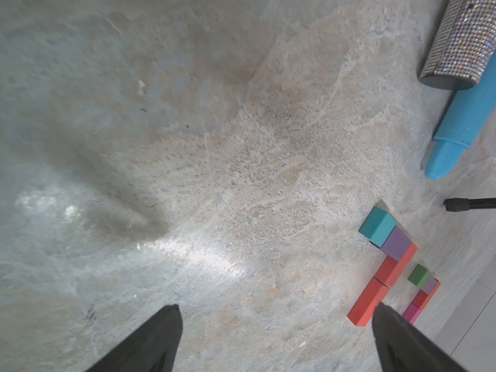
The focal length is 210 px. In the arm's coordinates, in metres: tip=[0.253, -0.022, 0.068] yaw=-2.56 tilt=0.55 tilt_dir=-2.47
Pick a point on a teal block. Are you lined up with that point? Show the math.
Teal block: at (377, 226)
Spot straight below the gripper: (234, 243)
Offset right in the image ≈ 0.135 m
Offset up in the image ≈ -0.023 m (as if seen from straight overhead; perspective puts the point's pixel above the landing spot)
Image right, in the arm's axes = (cos(yaw), sin(yaw)) = (cos(-2.56), sin(-2.56)) = (-0.836, -0.549)
Image up, in the arm's axes = (-sin(yaw), cos(yaw)) = (0.549, -0.836)
Move = offset right × image right + offset up × image up = 0.135 × (-0.836, -0.549) + (-0.023) × (0.549, -0.836) = (-0.125, -0.055) m
New position = tip + move = (0.253, -0.022) + (-0.125, -0.055) = (0.128, -0.077) m
Length of the move = √((-0.125)² + (-0.055)²) = 0.137 m
Lined up (within 0.02 m)? 0.137 ≥ 0.02, so no
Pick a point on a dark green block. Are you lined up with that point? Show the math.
Dark green block: at (419, 278)
Spot straight below the gripper: (234, 243)
Offset right in the image ≈ 0.281 m
Offset up in the image ≈ -0.159 m
Image right, in the arm's axes = (cos(yaw), sin(yaw)) = (cos(-2.56), sin(-2.56)) = (-0.836, -0.549)
Image up, in the arm's axes = (-sin(yaw), cos(yaw)) = (0.549, -0.836)
Move = offset right × image right + offset up × image up = 0.281 × (-0.836, -0.549) + (-0.159) × (0.549, -0.836) = (-0.322, -0.021) m
New position = tip + move = (0.253, -0.022) + (-0.322, -0.021) = (-0.069, -0.043) m
Length of the move = √((-0.322)² + (-0.021)²) = 0.323 m
Lined up (within 0.02 m)? 0.323 ≥ 0.02, so no
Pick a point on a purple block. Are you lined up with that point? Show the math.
Purple block: at (398, 242)
Spot straight below the gripper: (234, 243)
Offset right in the image ≈ 0.181 m
Offset up in the image ≈ -0.057 m
Image right, in the arm's axes = (cos(yaw), sin(yaw)) = (cos(-2.56), sin(-2.56)) = (-0.836, -0.549)
Image up, in the arm's axes = (-sin(yaw), cos(yaw)) = (0.549, -0.836)
Move = offset right × image right + offset up × image up = 0.181 × (-0.836, -0.549) + (-0.057) × (0.549, -0.836) = (-0.183, -0.052) m
New position = tip + move = (0.253, -0.022) + (-0.183, -0.052) = (0.070, -0.074) m
Length of the move = √((-0.183)² + (-0.052)²) = 0.190 m
Lined up (within 0.02 m)? 0.190 ≥ 0.02, so no
